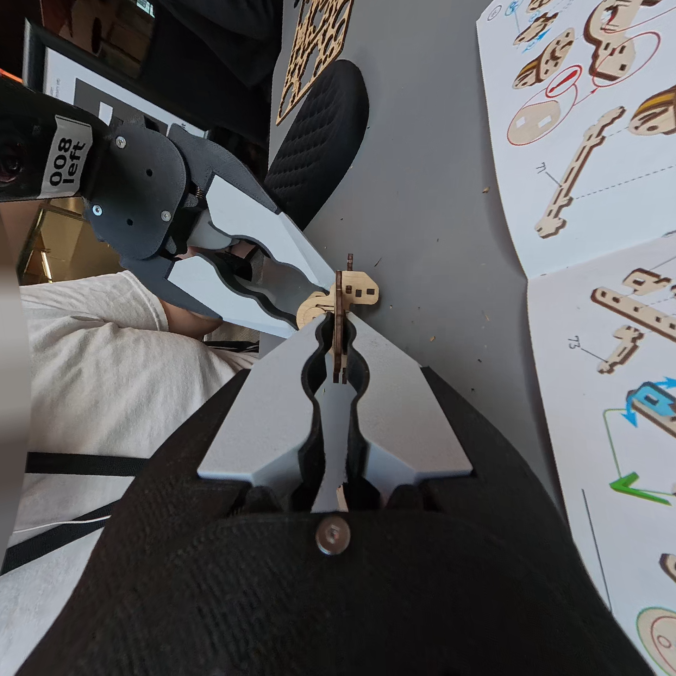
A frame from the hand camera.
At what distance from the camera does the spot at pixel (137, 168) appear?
Close to 15.6 centimeters.

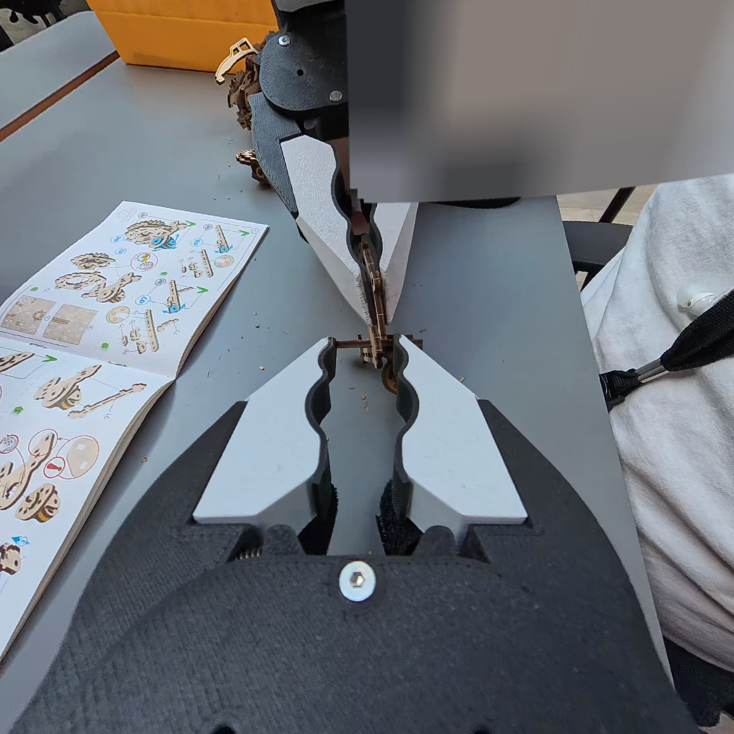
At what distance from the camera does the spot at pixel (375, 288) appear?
Close to 14.4 centimeters.

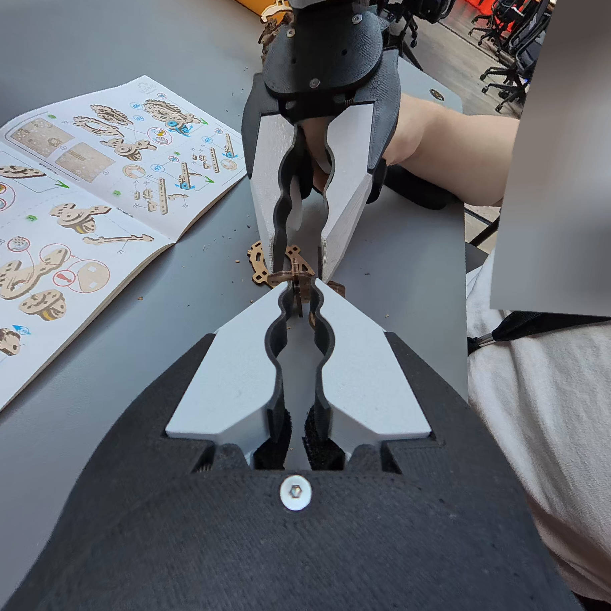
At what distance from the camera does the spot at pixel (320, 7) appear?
Close to 16.0 centimeters.

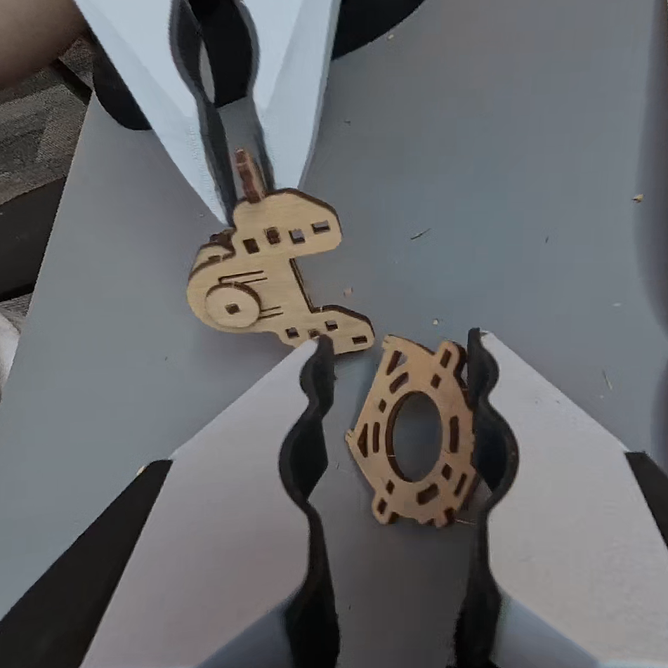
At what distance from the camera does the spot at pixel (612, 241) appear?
Close to 16.4 centimeters.

